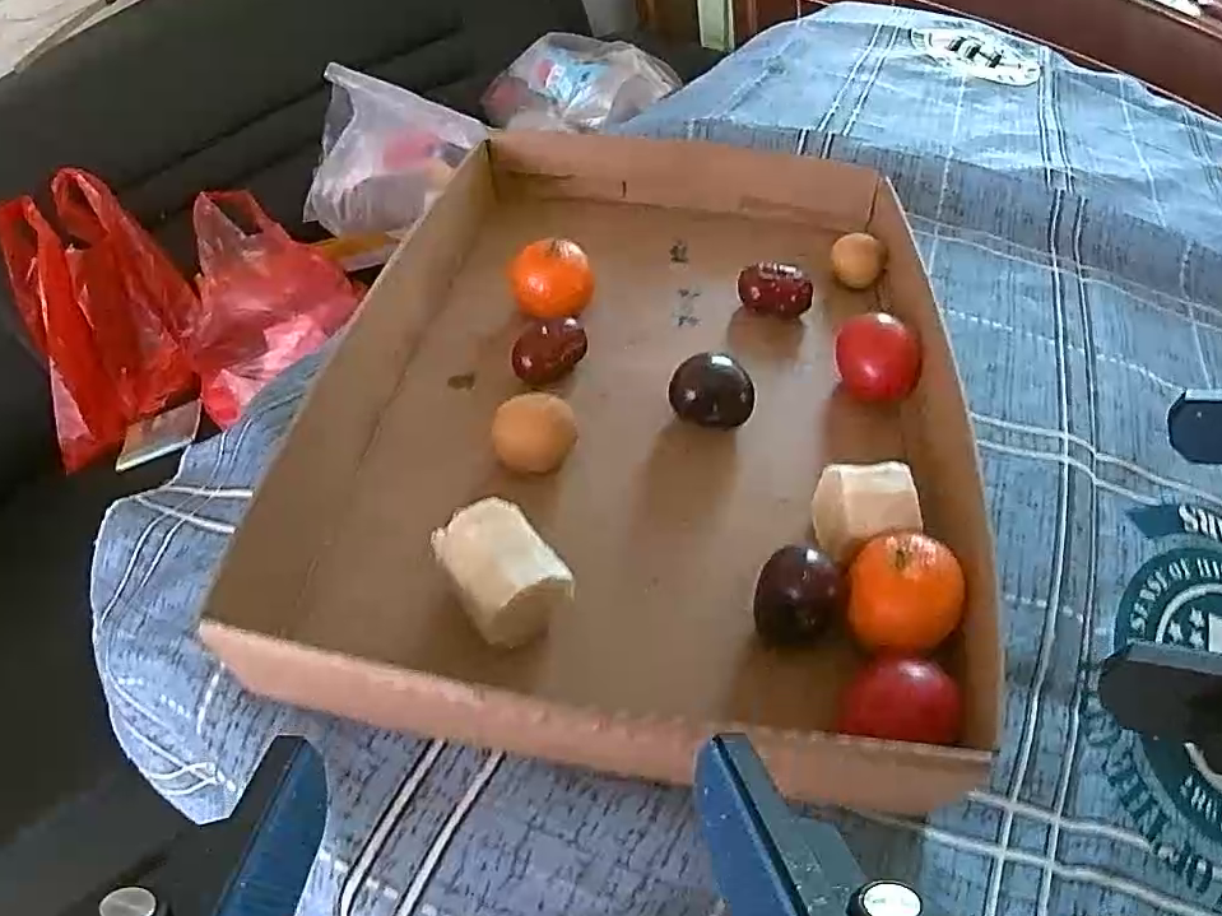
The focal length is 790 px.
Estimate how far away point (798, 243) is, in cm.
33.8
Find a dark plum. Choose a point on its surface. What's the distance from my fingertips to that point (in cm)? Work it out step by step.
Where the fingertips would meet: at (506, 751), depth ≈ 13.1 cm
Dark plum: at (797, 594), depth ≈ 19.8 cm
Ahead = object depth - fingertip depth = 19.8 - 13.1 = 6.7 cm
Right of the fingertips ≈ 7.7 cm
Down from the fingertips ≈ -2.2 cm
Straight-line distance = √(ahead² + right² + down²) = √(6.7² + 7.7² + (-2.2)²) = 10.4 cm
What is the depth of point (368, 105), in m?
0.81
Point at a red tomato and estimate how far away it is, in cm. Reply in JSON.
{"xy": [902, 700], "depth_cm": 17.5}
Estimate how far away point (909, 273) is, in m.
0.28
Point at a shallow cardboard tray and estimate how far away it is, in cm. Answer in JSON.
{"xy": [586, 719], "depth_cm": 16.9}
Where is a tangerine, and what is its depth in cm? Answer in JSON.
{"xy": [905, 591], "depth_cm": 18.8}
